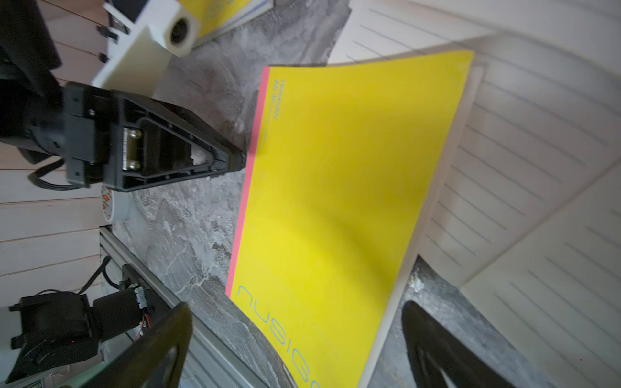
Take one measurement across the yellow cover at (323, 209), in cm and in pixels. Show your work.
Real size ≈ 21.9 cm
Edge pixels: (279, 354), (368, 63)
Size in pixels = √((368 − 279)² + (354 − 63)²) = 304 px
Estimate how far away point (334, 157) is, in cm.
14.6
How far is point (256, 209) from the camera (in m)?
0.199
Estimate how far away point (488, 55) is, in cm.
10.1
